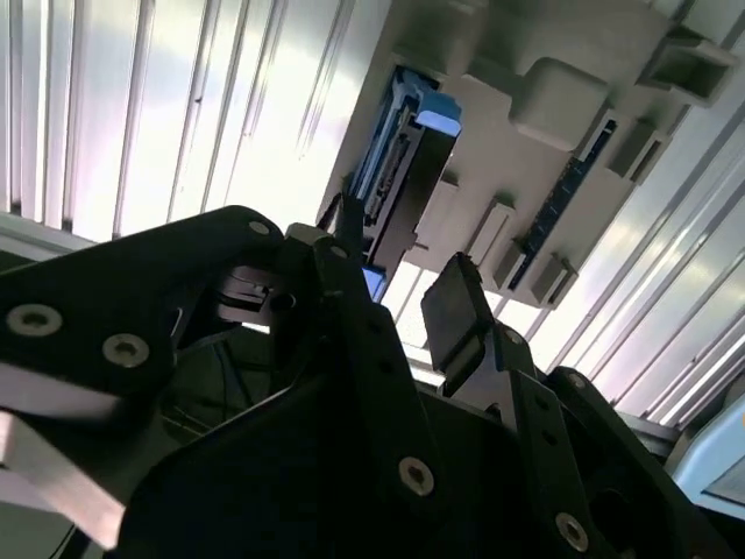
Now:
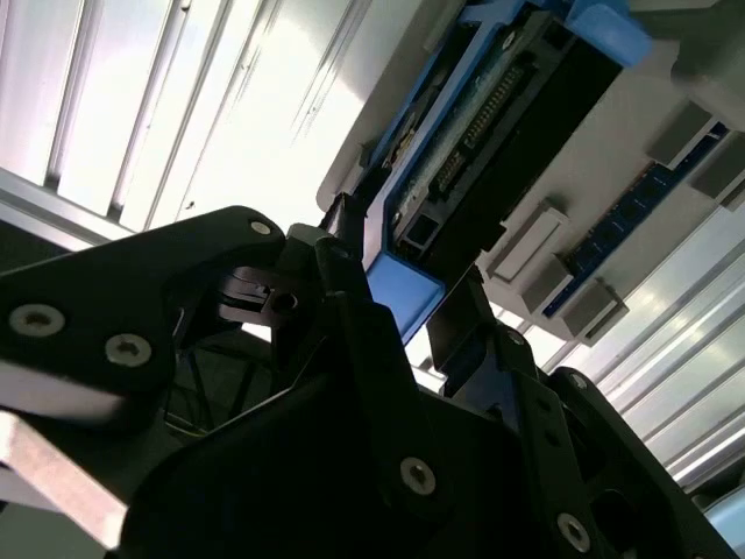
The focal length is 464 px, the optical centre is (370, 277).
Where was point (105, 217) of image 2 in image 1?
hidden
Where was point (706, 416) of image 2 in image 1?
[679, 356]
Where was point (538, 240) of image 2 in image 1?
[494, 230]
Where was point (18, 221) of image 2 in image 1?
hidden
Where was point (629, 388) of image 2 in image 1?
[605, 341]
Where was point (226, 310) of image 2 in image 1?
on the gripper
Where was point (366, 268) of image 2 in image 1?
hidden
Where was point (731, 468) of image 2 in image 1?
[715, 400]
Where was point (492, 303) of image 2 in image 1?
hidden
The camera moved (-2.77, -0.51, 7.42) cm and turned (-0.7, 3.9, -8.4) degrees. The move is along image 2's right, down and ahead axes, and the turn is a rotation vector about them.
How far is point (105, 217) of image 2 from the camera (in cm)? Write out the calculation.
Match in image 1: hidden, so can't triangulate
Estimated depth: about 29.6 cm
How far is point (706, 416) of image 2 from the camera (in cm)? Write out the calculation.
Match in image 1: (679, 356)
Lens distortion: small
With the camera's turn undone = (679, 356) rotated by (0.7, -3.9, 8.4) degrees = (621, 387)
Disparity in x = 621 - 706 = -85 px
Pixels from centre = 621 - 370 = 251 px
Depth = (focal length * move right - pixels from centre * move ahead) / disparity = (464 * (-2.77) - 251 * 7.42) / (-85) = (-1285.28 - 1862.42) / (-85) = -3147.7 / (-85) = 37.0 cm
